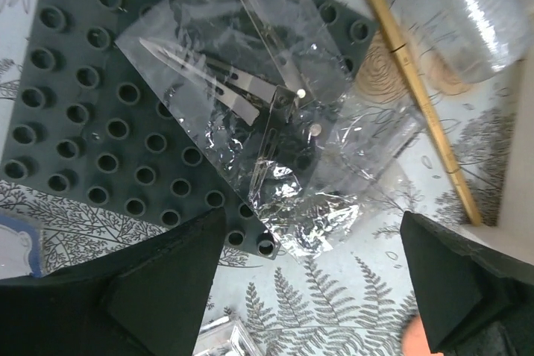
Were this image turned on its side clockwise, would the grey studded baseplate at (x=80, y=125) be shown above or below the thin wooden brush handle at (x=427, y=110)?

above

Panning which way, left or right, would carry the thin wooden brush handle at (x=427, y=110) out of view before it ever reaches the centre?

left

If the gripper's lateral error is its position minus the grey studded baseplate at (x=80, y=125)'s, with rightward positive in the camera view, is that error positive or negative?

positive

